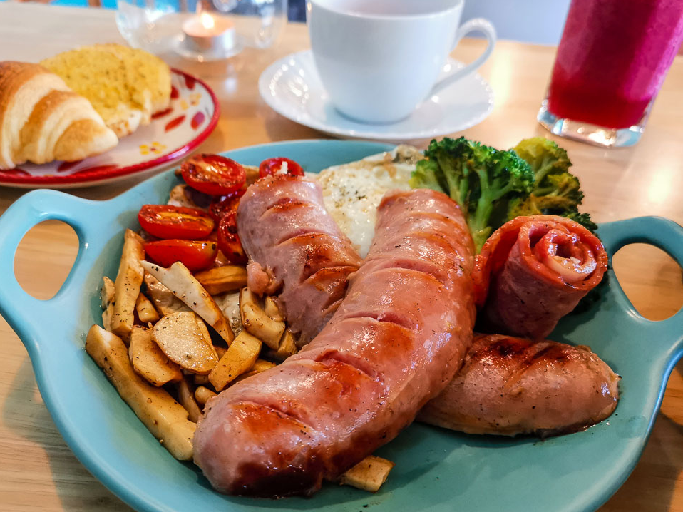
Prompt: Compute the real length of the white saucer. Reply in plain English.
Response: That's around 148 millimeters.

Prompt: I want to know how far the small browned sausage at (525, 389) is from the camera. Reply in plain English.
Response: 274 millimeters from the camera.

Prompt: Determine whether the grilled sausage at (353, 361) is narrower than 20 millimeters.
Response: nope

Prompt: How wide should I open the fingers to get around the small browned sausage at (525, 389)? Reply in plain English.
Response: Roughly 35 millimeters.

